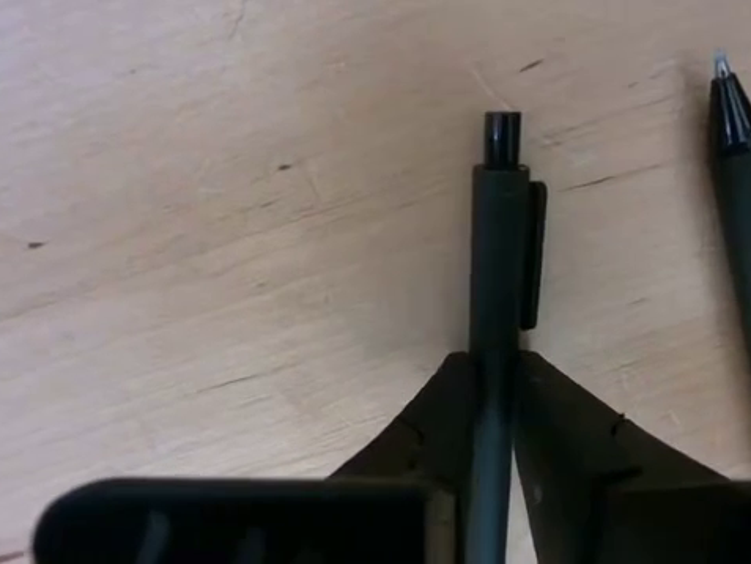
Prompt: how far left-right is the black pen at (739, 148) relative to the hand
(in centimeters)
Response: About 4.6 cm to the right.

